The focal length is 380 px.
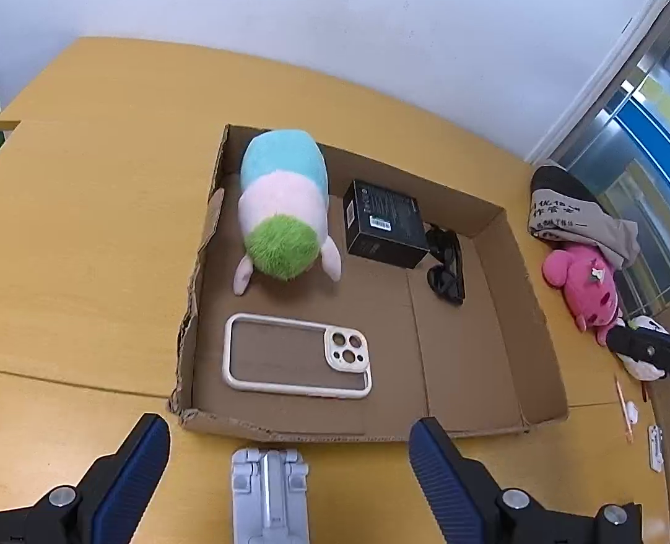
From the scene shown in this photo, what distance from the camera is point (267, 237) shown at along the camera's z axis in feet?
1.07

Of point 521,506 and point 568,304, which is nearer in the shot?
point 521,506

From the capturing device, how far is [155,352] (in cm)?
32.2

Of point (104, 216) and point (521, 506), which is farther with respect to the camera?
point (104, 216)

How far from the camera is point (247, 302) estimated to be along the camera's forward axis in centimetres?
38.2

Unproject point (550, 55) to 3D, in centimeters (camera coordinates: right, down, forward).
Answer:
(58.6, -58.3, 77.5)

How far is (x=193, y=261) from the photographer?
1.305 feet

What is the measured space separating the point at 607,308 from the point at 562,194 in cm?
35.0

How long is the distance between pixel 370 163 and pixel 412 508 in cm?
41.3

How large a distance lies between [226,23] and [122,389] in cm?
79.9

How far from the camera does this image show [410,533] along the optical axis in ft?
1.03

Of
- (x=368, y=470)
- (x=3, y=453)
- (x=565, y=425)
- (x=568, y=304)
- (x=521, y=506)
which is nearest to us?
(x=521, y=506)

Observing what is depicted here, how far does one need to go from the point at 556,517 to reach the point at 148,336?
0.35 metres

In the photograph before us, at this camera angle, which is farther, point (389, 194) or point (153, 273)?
point (389, 194)

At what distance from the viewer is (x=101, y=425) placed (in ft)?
0.87

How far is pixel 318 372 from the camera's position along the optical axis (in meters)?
0.37

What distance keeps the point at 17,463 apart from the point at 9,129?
20.74 inches

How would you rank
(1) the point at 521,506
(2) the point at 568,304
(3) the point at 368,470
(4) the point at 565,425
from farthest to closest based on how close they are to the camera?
(2) the point at 568,304
(4) the point at 565,425
(3) the point at 368,470
(1) the point at 521,506

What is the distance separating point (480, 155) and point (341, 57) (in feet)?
1.40

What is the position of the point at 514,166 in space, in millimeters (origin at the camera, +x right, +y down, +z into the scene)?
(524, -312, 997)

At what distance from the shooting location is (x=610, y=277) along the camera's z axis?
624 mm

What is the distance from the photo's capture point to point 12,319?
10.81 inches

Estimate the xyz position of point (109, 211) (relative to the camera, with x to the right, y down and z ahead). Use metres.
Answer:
(-0.263, -0.078, 0.392)
